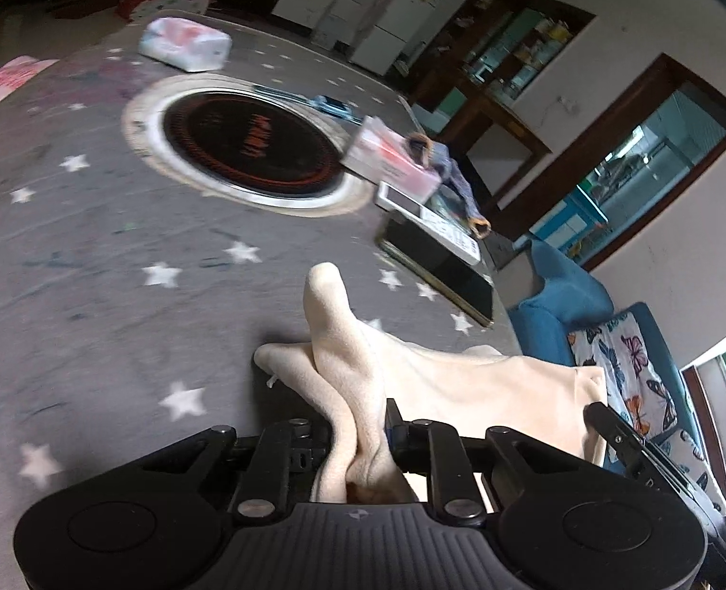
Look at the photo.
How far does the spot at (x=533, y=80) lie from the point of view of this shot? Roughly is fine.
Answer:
94 inches
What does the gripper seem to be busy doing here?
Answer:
It seems to be handling a piece of cream cloth, perhaps to fold or move it.
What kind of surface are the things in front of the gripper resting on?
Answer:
A grey surface with white stars
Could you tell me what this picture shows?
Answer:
A black gripper is at a cream cloth on a grey star-patterned surface, with a dark round item, packets and a phone-like device further back and a blue sofa off to the right.
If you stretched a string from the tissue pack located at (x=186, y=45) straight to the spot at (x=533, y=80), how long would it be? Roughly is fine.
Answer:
120 inches
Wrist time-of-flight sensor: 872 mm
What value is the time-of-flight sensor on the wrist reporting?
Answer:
The wrist time-of-flight sensor is reporting 872 mm.
